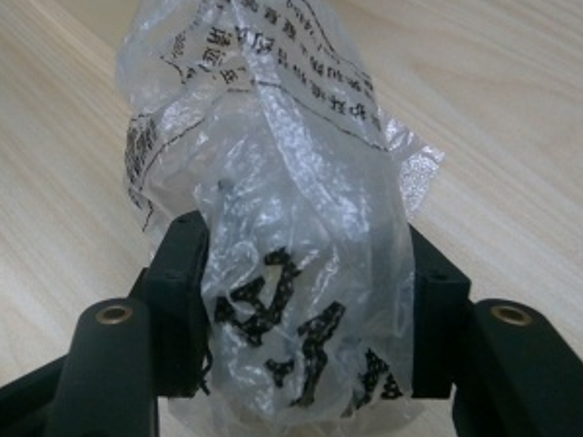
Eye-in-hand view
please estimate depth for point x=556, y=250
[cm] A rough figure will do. 15 centimetres, roughly.
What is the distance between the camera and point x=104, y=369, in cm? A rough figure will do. It's 6 centimetres away.
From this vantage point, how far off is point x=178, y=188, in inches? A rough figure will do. Somewhere near 4 inches.
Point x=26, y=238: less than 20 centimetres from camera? Yep.
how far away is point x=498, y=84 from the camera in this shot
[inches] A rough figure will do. Roughly 7 inches.
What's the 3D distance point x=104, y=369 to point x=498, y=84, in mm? Approximately 179 millimetres.
